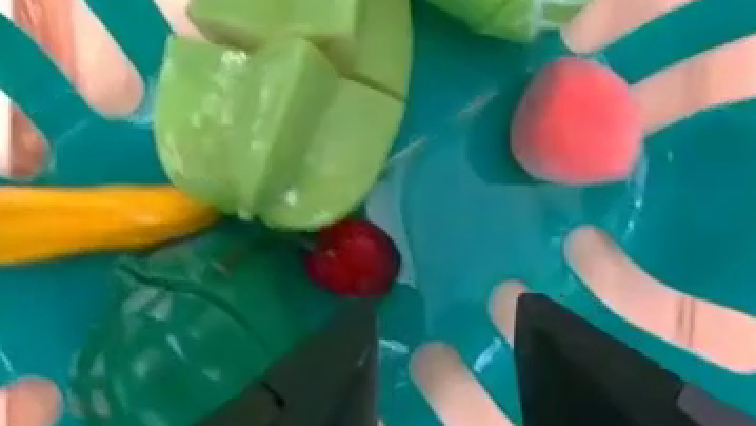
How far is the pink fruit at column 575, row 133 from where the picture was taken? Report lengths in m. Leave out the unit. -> 0.160
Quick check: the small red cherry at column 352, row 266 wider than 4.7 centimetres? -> no
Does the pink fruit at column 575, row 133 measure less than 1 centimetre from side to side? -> no
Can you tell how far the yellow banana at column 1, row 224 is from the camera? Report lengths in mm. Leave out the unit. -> 149
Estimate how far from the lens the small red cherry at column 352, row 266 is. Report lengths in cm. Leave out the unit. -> 15.8
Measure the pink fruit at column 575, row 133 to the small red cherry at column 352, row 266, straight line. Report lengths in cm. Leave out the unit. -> 6.1
